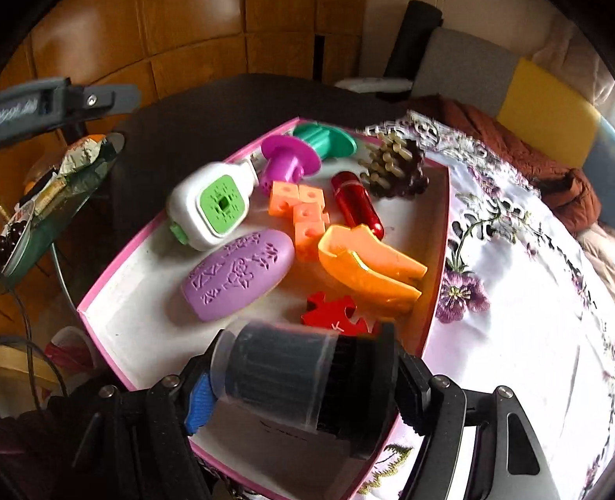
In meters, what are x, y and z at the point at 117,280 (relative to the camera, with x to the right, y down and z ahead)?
(-0.133, 0.018, 0.128)

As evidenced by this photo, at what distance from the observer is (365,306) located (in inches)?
5.66

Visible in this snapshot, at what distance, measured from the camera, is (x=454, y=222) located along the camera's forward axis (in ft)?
0.662

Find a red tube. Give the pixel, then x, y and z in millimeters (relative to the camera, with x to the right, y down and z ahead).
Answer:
[357, 202], at (37, -35, 174)

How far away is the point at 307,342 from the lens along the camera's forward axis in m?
0.084

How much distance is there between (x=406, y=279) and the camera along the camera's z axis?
0.139 meters

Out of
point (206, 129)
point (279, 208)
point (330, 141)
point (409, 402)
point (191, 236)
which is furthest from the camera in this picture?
point (206, 129)

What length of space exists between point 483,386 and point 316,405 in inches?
5.09

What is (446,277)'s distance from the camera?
167mm

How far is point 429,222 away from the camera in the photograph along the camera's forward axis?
0.630 ft

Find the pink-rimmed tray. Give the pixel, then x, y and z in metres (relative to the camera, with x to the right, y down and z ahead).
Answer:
(123, 269), at (-0.129, 0.011, 0.132)

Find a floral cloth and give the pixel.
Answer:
(522, 308)

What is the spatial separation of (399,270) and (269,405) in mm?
104

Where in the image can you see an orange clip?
(368,269)

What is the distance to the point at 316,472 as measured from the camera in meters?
0.083

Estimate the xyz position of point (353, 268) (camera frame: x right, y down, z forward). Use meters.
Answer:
(0.025, 0.010, 0.128)

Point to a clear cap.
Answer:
[282, 374]

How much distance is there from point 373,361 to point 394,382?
0.035 feet

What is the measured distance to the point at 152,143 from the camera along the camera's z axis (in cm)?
32.3

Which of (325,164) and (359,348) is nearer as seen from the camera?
(359,348)

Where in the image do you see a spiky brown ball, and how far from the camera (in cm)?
(396, 170), 17.6 cm

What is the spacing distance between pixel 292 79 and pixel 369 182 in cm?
54.1

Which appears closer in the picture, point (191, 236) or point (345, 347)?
point (345, 347)
